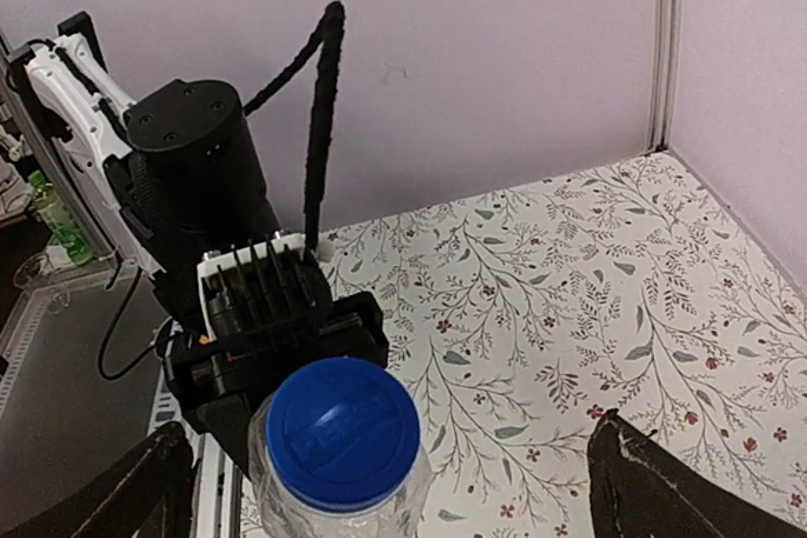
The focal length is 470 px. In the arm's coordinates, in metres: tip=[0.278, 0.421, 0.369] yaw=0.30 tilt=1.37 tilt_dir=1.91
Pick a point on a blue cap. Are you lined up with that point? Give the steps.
Blue cap: pixel (344, 432)
Spot straight below the gripper: (390, 449)
Gap right in the image: about -0.005 m
Gap up in the image: about -0.004 m
Image right, in the arm's axes = (cos(yaw), sin(yaw)) = (cos(0.30), sin(0.30)) = (0.955, 0.296)
Image up, in the arm's axes = (-sin(yaw), cos(yaw)) = (-0.296, 0.955)
Move = gap right * image right + gap up * image up = -0.005 * (0.955, 0.296) + (-0.004) * (-0.296, 0.955) = (-0.004, -0.005) m
New position = tip + move = (0.278, 0.421) + (-0.004, -0.005) = (0.274, 0.416) m
Length of the move = sqrt((-0.004)^2 + (-0.005)^2) = 0.006 m
Lined up (within 0.02 m)? 0.006 < 0.02, so yes
